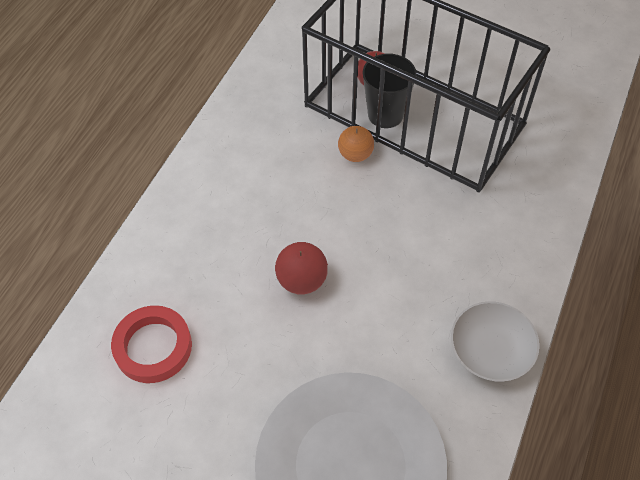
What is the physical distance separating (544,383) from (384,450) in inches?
41.05

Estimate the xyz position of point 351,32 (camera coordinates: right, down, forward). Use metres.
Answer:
(0.060, -0.394, 1.499)

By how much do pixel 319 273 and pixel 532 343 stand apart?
32.1cm

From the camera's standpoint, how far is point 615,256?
218.4 cm

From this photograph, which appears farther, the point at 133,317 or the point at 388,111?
the point at 388,111

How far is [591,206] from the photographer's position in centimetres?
127.9

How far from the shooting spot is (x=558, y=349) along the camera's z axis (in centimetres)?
203.5

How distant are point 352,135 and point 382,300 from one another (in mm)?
284

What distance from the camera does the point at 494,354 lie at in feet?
3.727

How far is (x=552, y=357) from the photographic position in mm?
2023

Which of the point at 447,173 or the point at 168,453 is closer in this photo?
the point at 168,453

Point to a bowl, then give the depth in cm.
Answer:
[495, 341], 114.7 cm

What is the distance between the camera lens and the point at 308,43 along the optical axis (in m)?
1.484

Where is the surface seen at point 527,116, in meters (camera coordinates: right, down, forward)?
(0.355, -0.211, 1.348)

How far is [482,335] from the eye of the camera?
115.2 centimetres

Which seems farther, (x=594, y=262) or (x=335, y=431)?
(x=594, y=262)

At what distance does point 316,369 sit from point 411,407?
0.478 ft

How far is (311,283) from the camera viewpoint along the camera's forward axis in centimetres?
114.9
